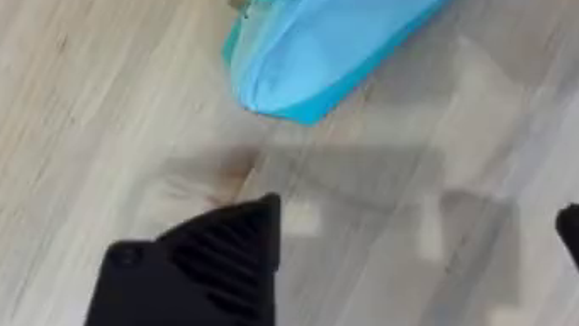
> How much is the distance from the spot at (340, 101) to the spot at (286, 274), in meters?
approx. 0.115 m
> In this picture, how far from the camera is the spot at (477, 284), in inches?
approx. 15.1 in
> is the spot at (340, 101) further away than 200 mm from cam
yes
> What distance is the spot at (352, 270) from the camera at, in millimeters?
approx. 384 mm
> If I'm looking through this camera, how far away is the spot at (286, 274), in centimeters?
approx. 38.4 cm
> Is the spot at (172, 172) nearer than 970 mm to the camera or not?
yes
